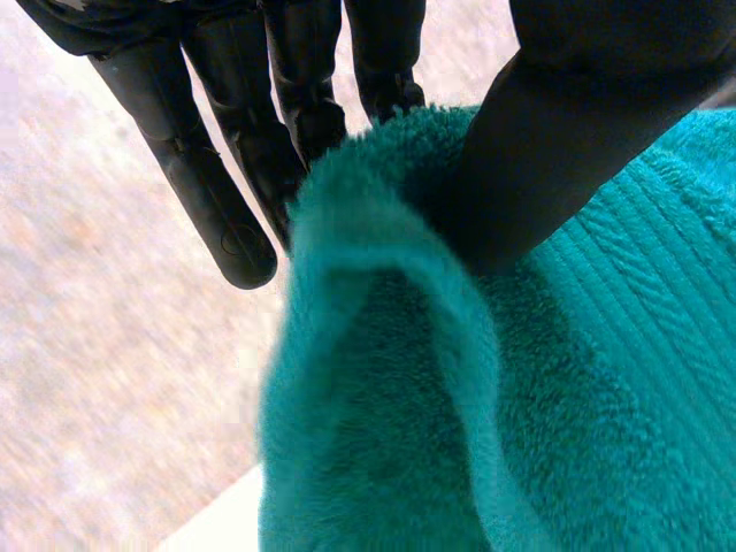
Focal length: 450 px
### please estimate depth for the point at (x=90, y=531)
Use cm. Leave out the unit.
58.2

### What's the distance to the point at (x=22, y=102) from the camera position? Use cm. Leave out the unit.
55.4

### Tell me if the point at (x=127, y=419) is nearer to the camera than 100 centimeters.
Yes.

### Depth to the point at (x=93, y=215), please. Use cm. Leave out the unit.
58.3

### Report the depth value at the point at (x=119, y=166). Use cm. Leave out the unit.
59.4

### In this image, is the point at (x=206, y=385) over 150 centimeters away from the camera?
No.

